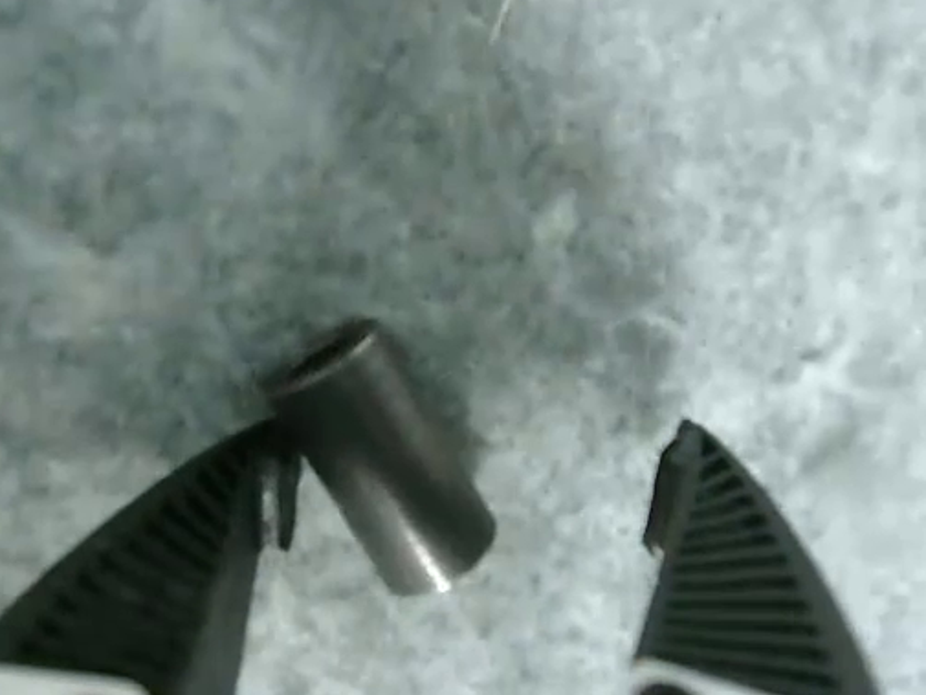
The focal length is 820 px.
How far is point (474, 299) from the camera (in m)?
0.11
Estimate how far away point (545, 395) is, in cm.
11.4
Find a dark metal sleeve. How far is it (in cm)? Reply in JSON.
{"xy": [345, 402], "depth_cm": 10.1}
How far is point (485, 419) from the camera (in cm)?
11.3
